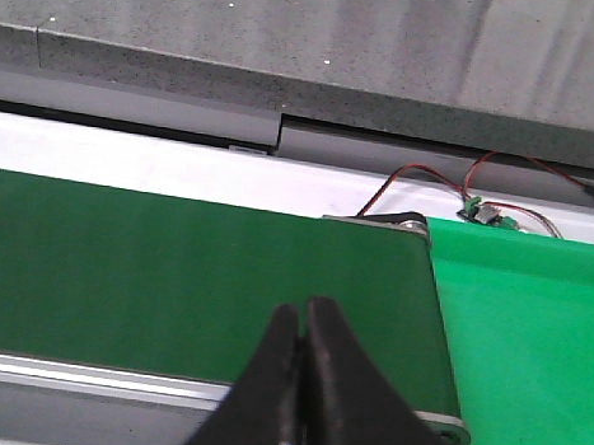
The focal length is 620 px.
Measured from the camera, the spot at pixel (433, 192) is 0.621 metres away.
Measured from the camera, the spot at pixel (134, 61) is 0.566 metres away.
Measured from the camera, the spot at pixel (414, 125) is 0.589 metres away.
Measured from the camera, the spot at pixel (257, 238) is 0.413 metres away.
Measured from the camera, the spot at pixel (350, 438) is 0.072 metres away.
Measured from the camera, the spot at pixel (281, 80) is 0.570 metres away.
